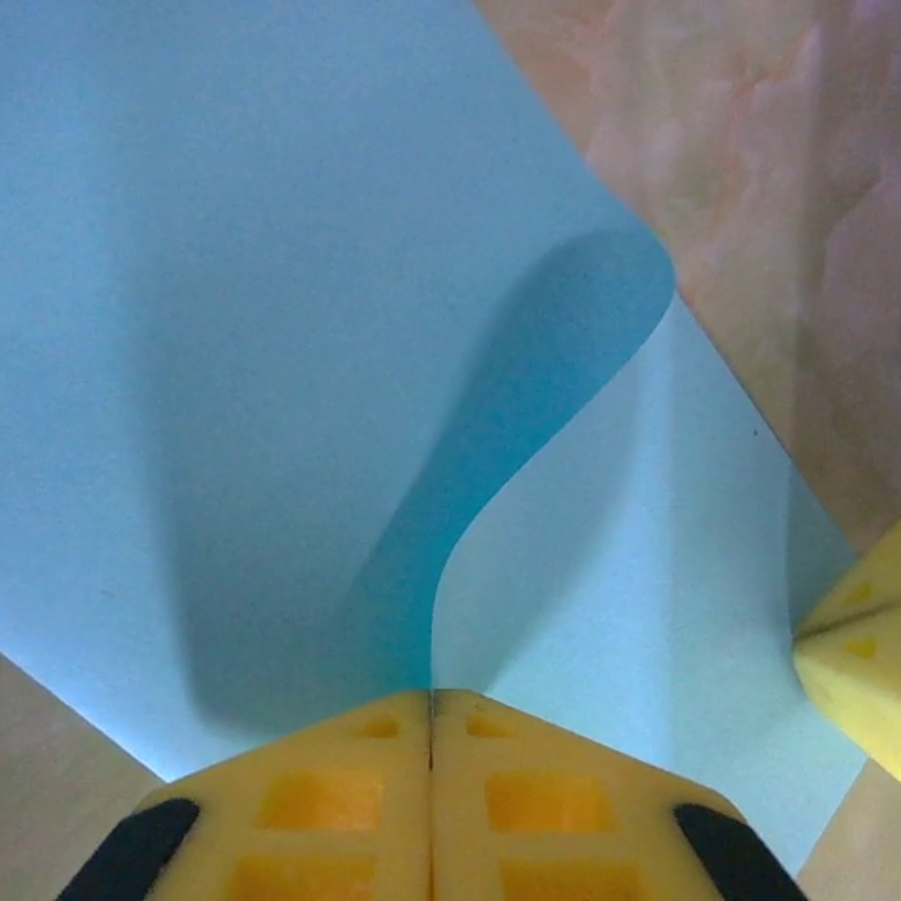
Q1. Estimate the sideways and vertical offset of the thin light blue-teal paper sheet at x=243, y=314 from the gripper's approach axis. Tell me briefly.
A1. Shift 2.3 centimetres left and 4.3 centimetres up.

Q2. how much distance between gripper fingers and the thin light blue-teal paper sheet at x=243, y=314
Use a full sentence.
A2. The distance from the fingertips to the thin light blue-teal paper sheet at x=243, y=314 is 5.2 centimetres.

